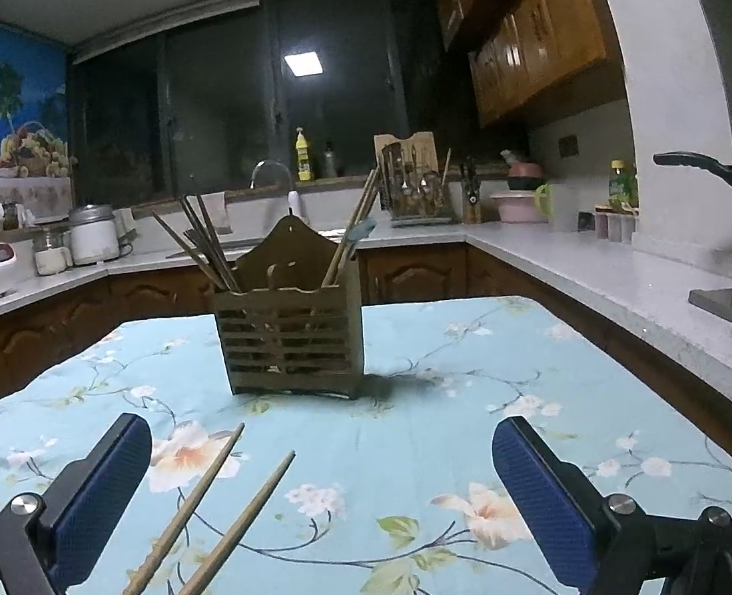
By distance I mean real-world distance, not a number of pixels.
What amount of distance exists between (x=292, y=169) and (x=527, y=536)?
201.9 cm

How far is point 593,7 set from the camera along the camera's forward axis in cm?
68.1

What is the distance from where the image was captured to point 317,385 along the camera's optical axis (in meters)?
0.411

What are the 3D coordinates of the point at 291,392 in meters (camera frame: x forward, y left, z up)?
(0.423, 0.078, -0.101)

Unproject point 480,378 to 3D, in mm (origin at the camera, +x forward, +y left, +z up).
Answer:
(420, -123, -85)

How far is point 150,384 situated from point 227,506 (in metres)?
0.269

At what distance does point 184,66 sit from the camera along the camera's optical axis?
193.0 centimetres

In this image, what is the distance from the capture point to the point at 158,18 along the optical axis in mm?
1790

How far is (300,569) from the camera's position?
193 millimetres

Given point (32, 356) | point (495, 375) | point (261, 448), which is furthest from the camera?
point (32, 356)

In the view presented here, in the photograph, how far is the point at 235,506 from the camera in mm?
247

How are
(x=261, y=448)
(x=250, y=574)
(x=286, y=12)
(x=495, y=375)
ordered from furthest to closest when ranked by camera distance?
(x=286, y=12) > (x=495, y=375) > (x=261, y=448) > (x=250, y=574)

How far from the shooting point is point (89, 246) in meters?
1.639

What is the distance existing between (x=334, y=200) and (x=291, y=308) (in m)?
1.579

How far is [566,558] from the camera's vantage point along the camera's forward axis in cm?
6.6

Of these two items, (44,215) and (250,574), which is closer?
(250,574)

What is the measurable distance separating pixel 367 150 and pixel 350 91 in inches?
13.35

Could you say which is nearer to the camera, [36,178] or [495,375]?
[495,375]

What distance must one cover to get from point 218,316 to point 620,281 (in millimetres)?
574

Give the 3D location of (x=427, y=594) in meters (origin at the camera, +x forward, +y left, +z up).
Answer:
(0.171, -0.037, -0.153)

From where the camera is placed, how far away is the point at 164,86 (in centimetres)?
194.5

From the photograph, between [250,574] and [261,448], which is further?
[261,448]

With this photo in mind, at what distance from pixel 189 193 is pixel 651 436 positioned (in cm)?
227.1
